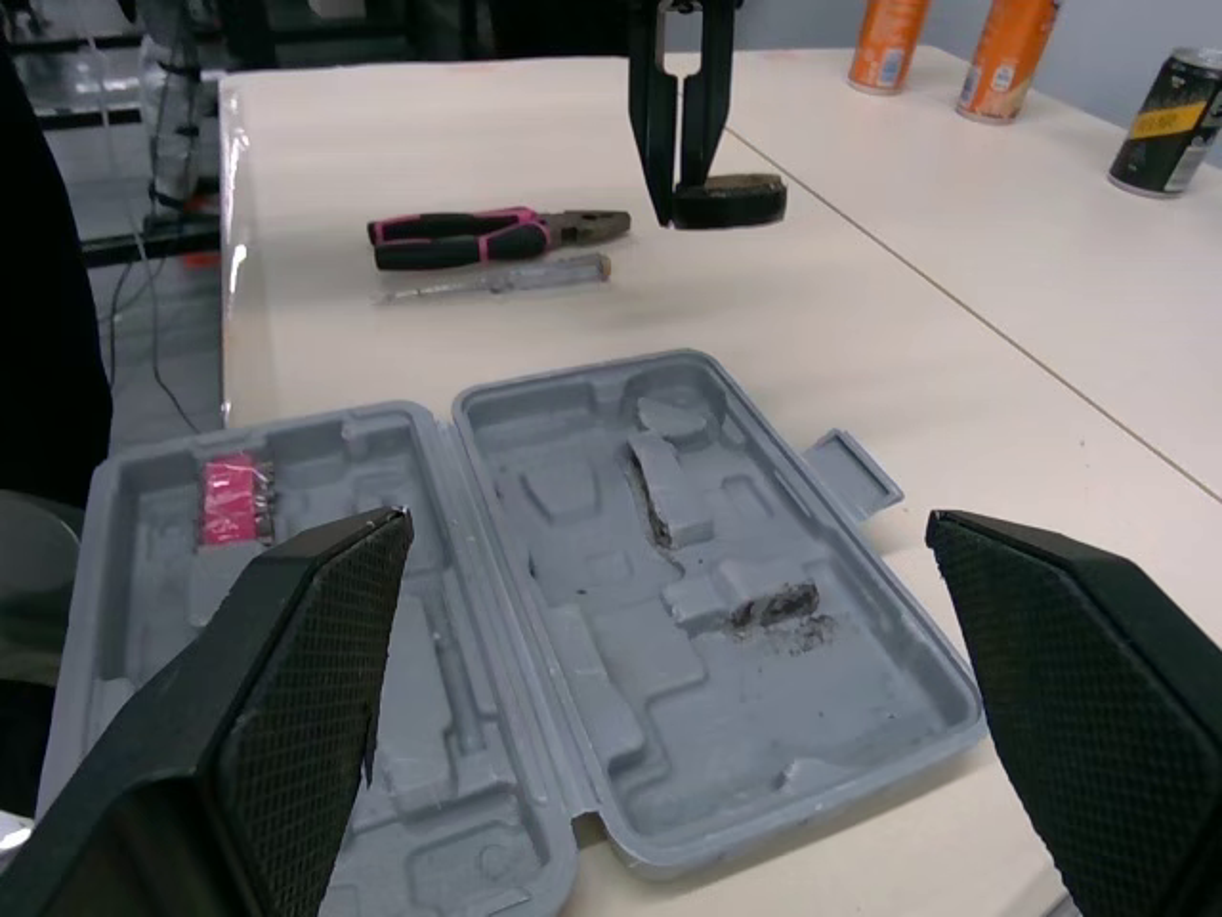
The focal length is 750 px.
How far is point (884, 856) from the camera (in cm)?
19.8
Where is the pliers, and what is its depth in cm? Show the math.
Pixel: (426, 239)
Edges: (374, 245), (629, 226)
Apparent span = √((629 − 374)² + (245 − 226)²) = 256 px
True span ≈ 14.7 cm
Distance from the camera = focal length × true span / apparent span = 750 × 14.7 / 256 = 43.1 cm
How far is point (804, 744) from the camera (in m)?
0.216
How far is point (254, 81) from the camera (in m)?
0.638
